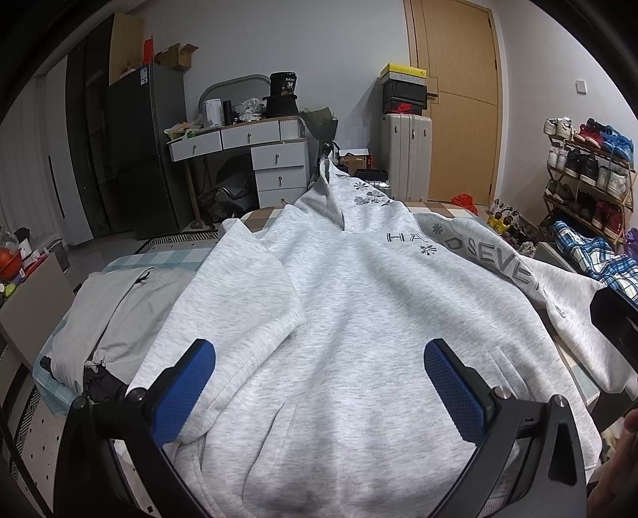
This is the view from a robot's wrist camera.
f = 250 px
> the spot at pixel column 414, row 426 vs the spot at pixel column 247, row 187, which is further away
spot at pixel column 247, row 187
> Straight-line distance, the grey hoodie seen at column 351, row 302 to the spot at pixel column 247, row 187 (inches)?
55.9
> Could you work out the distance between the spot at pixel column 514, row 203 and the spot at pixel column 414, row 426 (inches)?
80.0
> How far away does the grey hoodie seen at column 351, row 302 sit from the point where this was shot (inches)?
11.9
> Please report the distance between the lens and the spot at pixel column 514, row 203. In inches, please.
56.4
